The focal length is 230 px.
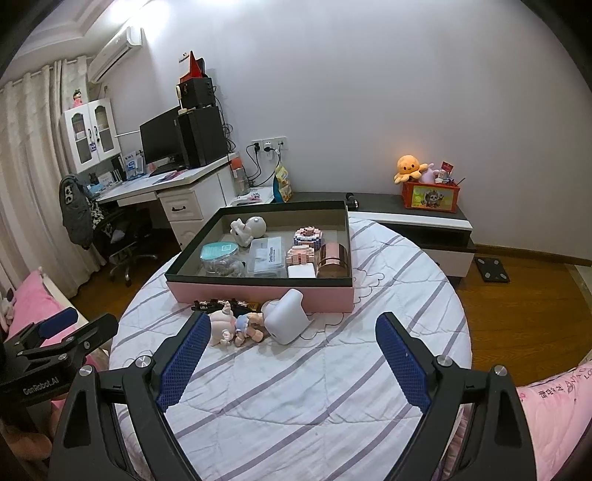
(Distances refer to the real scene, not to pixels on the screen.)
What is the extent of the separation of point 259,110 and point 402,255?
4.416 ft

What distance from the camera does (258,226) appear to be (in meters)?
0.443

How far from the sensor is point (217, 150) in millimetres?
1313

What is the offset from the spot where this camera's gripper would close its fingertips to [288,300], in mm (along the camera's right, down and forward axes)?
(-5, 17, 131)

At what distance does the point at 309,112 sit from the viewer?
3.911 feet

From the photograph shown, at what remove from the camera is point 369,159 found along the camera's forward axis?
1.261 meters

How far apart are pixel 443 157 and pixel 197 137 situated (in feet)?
4.914

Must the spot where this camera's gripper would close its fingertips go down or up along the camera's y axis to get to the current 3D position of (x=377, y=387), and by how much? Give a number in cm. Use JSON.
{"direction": "down", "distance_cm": 10.2}

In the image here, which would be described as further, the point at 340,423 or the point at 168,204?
the point at 168,204

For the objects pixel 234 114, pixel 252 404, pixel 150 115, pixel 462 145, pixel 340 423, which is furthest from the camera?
pixel 150 115

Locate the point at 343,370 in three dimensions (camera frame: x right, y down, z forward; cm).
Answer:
(5.7, 12.7, 22.1)

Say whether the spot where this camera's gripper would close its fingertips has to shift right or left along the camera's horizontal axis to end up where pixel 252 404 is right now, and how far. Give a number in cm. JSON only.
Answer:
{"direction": "left", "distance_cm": 4.3}

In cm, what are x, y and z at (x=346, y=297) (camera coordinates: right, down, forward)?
(6.7, 5.4, 27.5)

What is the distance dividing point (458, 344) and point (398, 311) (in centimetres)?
9.7

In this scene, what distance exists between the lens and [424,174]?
1039 millimetres

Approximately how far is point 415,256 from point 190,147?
1.333m

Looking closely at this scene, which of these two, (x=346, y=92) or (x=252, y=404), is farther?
(x=346, y=92)

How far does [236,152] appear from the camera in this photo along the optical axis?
1.453 m

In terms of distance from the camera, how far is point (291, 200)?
1414mm

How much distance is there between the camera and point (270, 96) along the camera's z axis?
1180 mm

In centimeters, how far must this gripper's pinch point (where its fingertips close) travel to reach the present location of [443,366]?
8.6

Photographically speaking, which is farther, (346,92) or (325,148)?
(325,148)

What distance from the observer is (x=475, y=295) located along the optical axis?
40.79 inches

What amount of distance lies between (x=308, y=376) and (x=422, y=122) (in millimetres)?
1415

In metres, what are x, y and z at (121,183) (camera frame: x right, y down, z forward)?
(-1.719, -0.707, 1.749)

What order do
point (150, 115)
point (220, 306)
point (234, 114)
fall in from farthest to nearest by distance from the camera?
point (150, 115) > point (234, 114) > point (220, 306)

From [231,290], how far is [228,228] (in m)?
0.245
